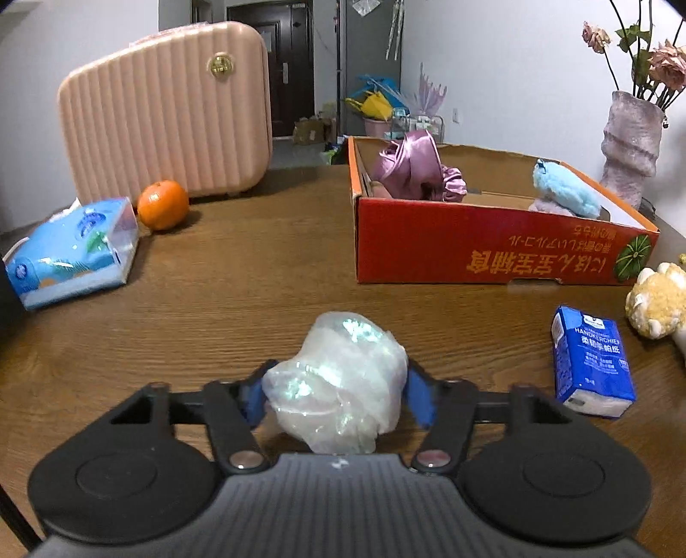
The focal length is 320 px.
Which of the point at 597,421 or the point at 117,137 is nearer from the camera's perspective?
the point at 597,421

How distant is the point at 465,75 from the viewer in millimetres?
1384

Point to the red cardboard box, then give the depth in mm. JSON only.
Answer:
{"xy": [472, 245], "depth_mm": 224}

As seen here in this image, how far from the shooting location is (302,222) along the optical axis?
1.110ft

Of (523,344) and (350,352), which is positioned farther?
(523,344)

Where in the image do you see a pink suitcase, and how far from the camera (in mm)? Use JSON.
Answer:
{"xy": [167, 111], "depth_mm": 306}

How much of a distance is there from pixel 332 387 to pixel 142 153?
39.3cm

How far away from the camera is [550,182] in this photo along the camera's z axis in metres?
0.269

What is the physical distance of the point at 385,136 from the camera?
2.270 m

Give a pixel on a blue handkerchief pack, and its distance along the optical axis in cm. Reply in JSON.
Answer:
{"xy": [593, 361], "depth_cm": 14.6}

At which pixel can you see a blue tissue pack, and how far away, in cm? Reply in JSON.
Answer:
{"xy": [72, 253], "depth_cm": 21.1}

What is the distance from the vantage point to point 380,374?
12.0cm

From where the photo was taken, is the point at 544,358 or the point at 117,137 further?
the point at 117,137

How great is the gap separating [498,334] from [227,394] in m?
0.184

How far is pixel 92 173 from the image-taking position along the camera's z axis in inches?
12.81

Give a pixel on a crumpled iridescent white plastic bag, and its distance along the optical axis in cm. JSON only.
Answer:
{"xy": [343, 377], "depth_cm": 11.7}

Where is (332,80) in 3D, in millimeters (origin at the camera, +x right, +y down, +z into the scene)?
(-126, -2935, 3869)

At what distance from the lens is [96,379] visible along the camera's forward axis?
167 mm

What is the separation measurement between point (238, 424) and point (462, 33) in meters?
2.013

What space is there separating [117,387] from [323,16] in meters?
4.862

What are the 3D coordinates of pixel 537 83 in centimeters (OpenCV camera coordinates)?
(74.7, -77.2, 86.3)

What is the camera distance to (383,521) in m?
0.043
